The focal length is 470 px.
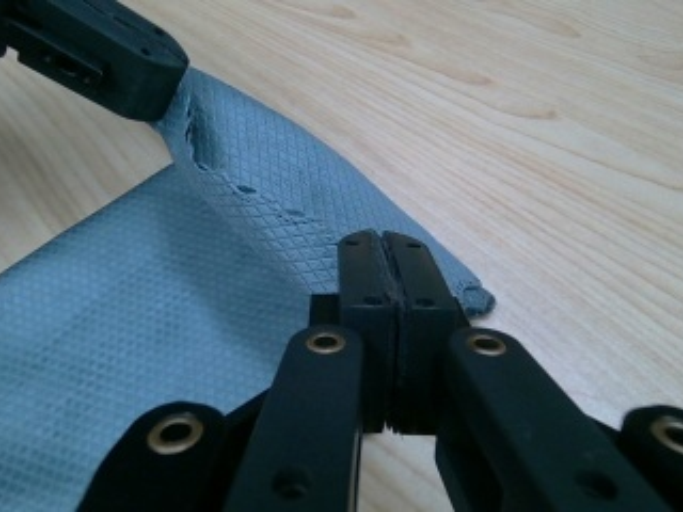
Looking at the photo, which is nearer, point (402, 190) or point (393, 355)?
point (393, 355)

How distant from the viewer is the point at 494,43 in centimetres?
22.5

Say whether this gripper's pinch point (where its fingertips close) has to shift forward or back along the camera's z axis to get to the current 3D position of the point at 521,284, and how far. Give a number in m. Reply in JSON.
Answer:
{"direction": "forward", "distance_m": 0.041}

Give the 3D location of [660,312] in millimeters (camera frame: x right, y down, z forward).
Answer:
(101, 18, 145)

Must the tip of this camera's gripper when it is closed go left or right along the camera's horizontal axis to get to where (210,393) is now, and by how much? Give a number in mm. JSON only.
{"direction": "left", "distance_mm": 46}

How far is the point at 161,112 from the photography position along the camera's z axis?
0.145m

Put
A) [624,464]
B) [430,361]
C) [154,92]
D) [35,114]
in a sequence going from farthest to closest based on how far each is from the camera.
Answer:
[35,114] > [154,92] > [430,361] > [624,464]

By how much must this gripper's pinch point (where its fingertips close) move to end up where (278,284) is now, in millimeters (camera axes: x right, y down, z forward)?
(-30, 3, 43)

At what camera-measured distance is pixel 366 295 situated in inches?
3.06

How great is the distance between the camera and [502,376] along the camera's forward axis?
6.4cm

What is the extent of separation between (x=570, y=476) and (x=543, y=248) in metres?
0.125

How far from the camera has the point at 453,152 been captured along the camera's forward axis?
187mm

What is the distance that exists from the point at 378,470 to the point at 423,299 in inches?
2.78

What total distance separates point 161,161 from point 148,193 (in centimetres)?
2.2

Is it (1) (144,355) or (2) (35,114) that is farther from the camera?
(2) (35,114)

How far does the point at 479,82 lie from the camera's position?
0.210m

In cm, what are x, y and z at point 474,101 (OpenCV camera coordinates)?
(5.8, -6.8, 20.3)

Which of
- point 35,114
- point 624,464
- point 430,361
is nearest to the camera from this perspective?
point 624,464

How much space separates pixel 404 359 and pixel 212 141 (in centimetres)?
10.6

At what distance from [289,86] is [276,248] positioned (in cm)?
13.1

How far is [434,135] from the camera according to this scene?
19.3 centimetres

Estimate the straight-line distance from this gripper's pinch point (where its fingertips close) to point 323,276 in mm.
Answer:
15

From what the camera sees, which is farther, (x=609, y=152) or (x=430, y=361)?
(x=609, y=152)

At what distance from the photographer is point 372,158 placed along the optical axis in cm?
18.8

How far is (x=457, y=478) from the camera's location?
69 millimetres

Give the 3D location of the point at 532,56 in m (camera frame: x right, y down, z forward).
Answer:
(0.090, -0.094, 0.218)

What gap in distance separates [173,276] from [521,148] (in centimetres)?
14.3
